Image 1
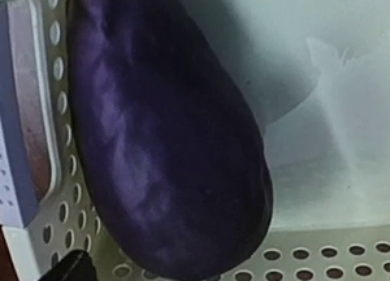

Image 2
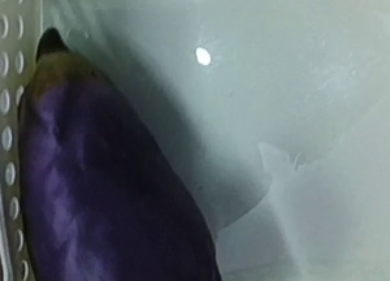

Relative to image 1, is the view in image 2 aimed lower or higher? higher
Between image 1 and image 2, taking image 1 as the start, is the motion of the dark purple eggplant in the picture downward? yes
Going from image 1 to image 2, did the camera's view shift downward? no
